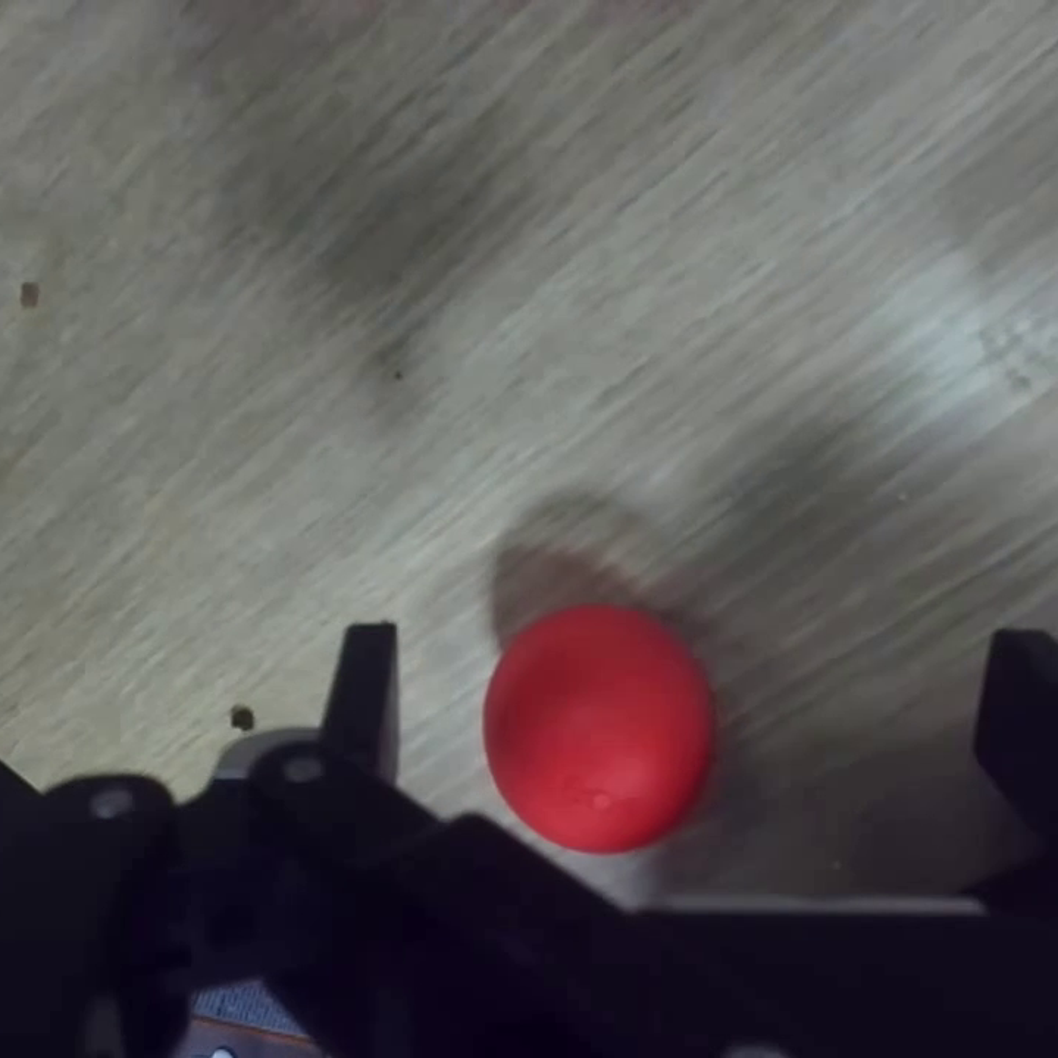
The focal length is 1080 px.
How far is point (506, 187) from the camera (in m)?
0.17
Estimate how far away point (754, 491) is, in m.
0.19
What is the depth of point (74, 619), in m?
0.21
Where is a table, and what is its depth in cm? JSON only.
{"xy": [144, 443], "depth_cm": 19.4}
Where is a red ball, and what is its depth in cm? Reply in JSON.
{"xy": [598, 728], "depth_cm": 16.8}
